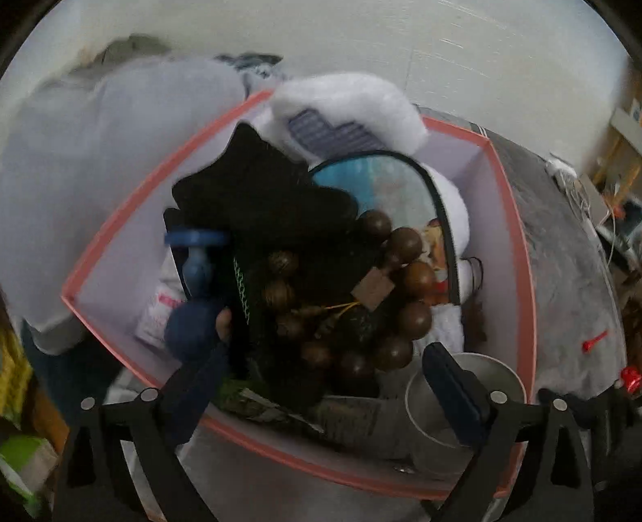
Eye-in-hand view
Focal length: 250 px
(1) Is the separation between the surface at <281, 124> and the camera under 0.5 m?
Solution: yes
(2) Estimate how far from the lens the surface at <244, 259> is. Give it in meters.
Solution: ~0.139 m
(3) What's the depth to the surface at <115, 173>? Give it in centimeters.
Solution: ~14.5 cm
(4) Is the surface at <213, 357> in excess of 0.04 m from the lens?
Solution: yes
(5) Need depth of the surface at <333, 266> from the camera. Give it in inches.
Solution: ~5.4 in
